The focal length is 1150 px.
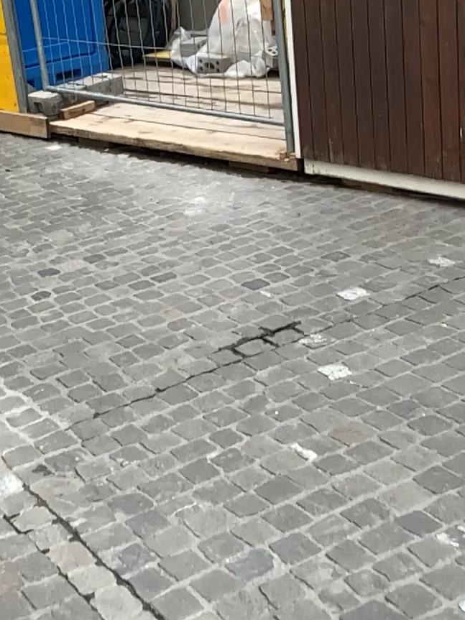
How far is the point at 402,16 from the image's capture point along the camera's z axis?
4.73 m

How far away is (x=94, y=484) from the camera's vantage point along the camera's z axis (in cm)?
304

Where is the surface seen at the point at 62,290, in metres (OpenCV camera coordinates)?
(-0.65, -0.07, 4.36)

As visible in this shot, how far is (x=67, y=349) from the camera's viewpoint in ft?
12.7

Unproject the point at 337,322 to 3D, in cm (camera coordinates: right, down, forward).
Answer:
(35, 4, 390)

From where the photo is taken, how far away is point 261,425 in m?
3.27

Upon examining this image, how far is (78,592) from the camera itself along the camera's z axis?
8.57 feet

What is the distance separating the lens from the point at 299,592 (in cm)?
257

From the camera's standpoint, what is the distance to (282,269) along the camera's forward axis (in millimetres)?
4394

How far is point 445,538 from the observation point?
270 centimetres

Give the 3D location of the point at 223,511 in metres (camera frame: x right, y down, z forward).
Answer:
(-0.02, 0.50, 2.88)

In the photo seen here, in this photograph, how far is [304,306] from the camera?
13.3 ft
